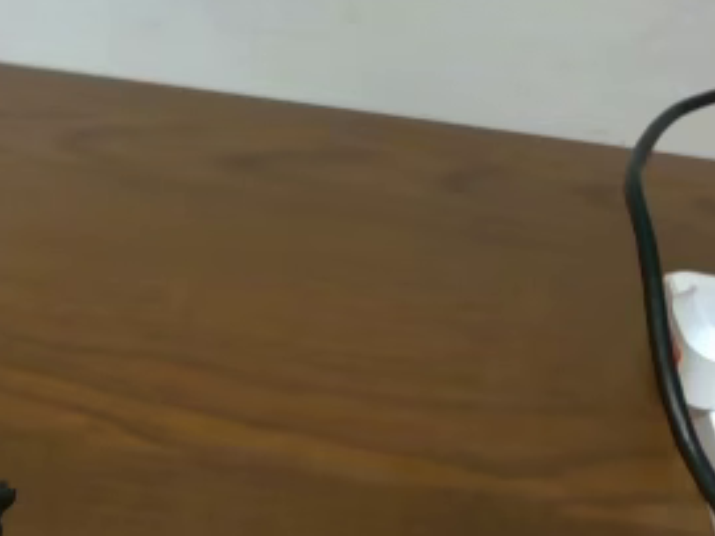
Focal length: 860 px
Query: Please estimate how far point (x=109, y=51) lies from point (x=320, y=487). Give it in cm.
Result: 42.1 cm
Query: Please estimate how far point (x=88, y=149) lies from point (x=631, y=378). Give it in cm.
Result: 35.3 cm
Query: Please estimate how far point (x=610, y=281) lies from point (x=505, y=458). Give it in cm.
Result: 15.1 cm
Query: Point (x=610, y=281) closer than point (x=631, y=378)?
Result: no
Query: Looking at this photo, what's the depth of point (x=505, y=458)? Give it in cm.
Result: 33.7 cm
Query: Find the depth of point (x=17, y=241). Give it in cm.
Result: 44.7 cm
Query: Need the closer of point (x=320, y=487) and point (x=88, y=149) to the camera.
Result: point (x=320, y=487)
